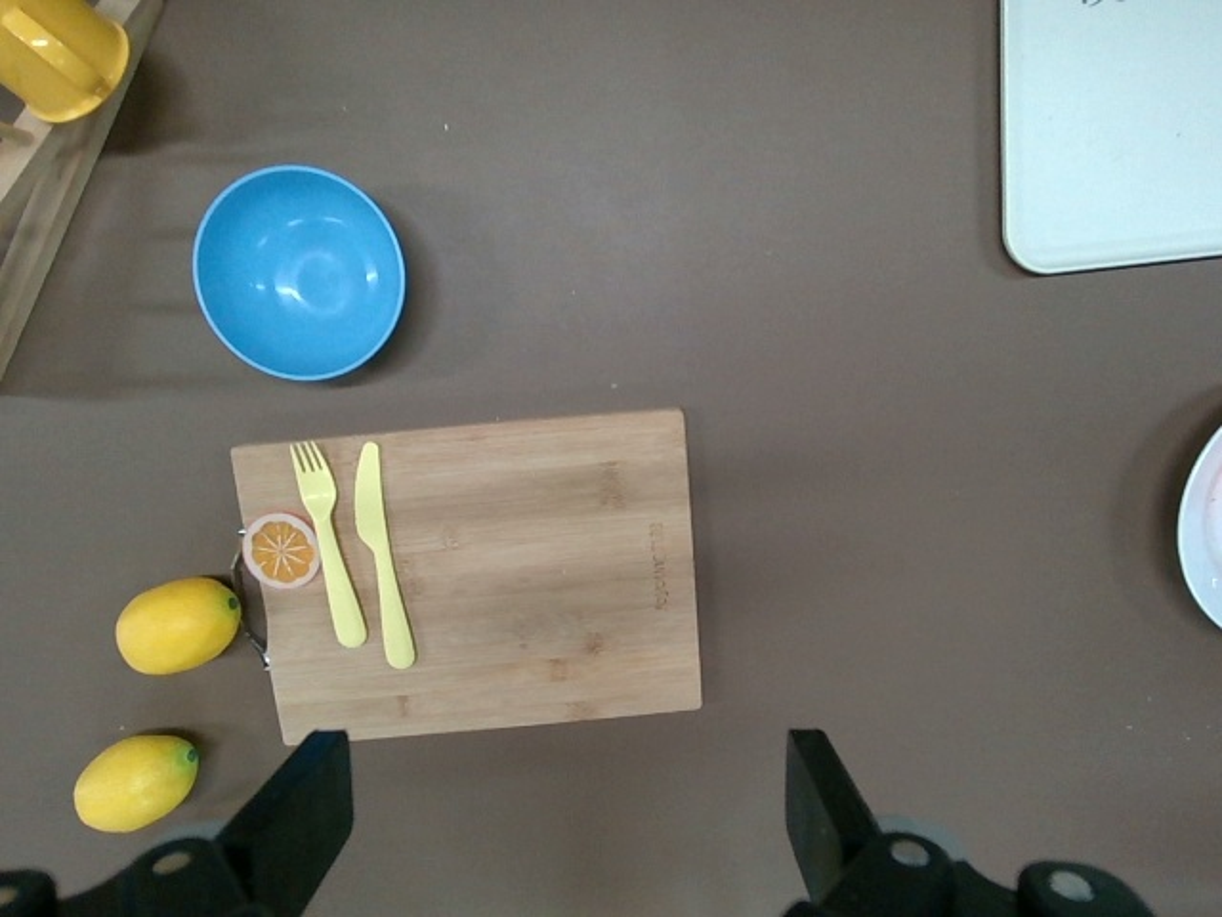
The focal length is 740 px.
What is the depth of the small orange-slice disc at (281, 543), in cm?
55.3
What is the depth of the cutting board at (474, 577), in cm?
55.5
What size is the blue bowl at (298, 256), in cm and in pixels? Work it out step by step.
True span ≈ 13.5 cm
Edges: (221, 195), (376, 350)
Span in pixels = √((376 - 221)² + (350 - 195)²) = 219 px
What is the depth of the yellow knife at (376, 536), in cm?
56.3
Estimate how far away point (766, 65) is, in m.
0.515
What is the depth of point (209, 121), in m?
0.507
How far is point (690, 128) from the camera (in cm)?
52.0
